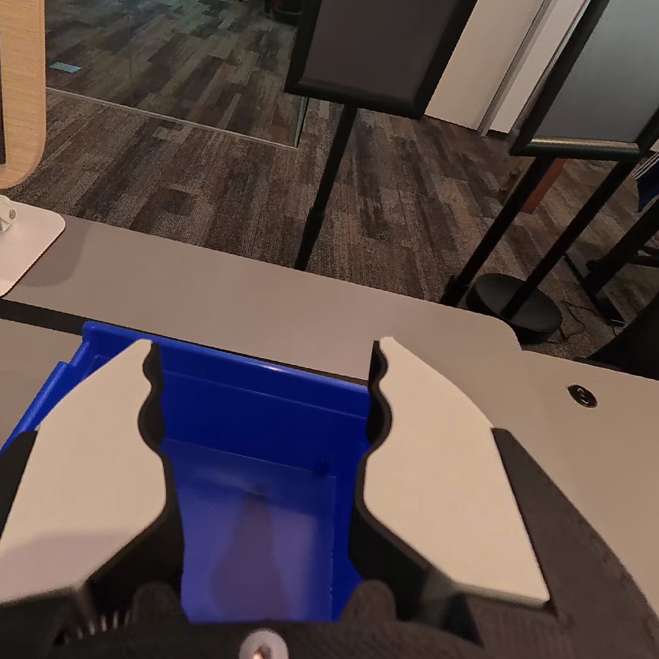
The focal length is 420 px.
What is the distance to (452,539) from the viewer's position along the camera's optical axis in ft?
0.226

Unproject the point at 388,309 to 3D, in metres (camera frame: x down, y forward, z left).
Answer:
(-0.021, 0.526, -0.067)

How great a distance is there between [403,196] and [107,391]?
264.8 centimetres

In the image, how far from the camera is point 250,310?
1.490ft

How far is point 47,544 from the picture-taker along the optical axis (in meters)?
0.059

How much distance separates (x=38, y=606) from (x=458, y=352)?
1.612ft

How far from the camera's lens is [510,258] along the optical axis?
237.9 centimetres

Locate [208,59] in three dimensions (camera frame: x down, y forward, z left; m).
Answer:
(-2.206, 3.555, 1.020)

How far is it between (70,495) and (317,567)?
260 millimetres

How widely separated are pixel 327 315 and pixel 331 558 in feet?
0.859

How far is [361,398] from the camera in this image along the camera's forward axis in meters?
0.284

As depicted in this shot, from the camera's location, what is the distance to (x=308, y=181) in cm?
240.2

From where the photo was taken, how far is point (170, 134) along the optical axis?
2.373 m

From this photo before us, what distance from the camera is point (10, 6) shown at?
248mm

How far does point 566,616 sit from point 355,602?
2.8cm

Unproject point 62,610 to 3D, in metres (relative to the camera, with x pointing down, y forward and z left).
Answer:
(0.039, 0.052, 0.037)

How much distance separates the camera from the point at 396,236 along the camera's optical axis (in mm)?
2225

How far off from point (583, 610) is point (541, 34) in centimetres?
427.2
